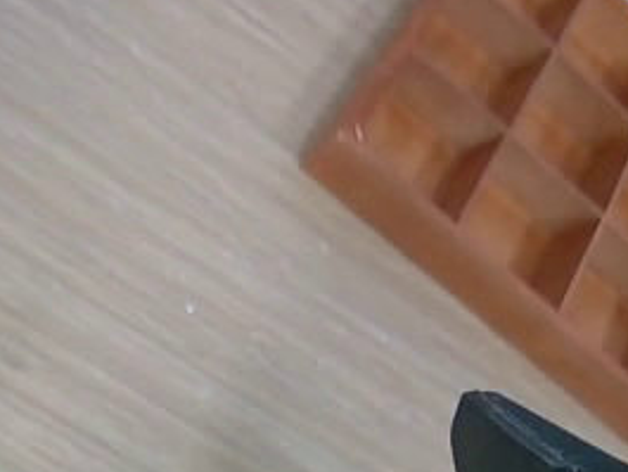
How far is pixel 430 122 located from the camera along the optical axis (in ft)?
2.014

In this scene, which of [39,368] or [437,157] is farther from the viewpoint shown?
[437,157]

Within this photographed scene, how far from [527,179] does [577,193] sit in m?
0.032

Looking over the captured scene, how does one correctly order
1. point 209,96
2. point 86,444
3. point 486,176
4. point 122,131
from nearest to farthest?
point 86,444
point 122,131
point 209,96
point 486,176

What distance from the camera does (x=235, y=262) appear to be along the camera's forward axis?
52.7 centimetres

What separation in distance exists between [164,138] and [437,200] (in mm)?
180

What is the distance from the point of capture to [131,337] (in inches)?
19.01

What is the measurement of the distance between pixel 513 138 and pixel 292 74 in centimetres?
14.2

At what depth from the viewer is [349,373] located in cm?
53.9

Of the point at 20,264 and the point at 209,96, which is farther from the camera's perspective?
the point at 209,96

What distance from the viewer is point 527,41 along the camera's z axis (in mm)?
648

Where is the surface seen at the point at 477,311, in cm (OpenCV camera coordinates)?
(10.1, 4.8, 59.1)

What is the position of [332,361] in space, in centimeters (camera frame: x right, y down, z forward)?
(1.0, 7.3, 53.6)

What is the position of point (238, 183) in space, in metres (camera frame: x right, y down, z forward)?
(-0.045, -0.030, 0.544)

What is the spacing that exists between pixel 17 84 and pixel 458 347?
303 millimetres

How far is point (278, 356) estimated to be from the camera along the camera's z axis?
0.521m

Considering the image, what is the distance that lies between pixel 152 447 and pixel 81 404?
4.3 centimetres

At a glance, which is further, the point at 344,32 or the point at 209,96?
the point at 344,32

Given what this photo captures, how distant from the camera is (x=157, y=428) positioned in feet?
1.554

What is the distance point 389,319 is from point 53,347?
0.205 metres

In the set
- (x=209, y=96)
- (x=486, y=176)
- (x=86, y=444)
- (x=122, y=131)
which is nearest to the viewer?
(x=86, y=444)

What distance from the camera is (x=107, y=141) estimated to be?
513 mm

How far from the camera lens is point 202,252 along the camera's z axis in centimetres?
51.8
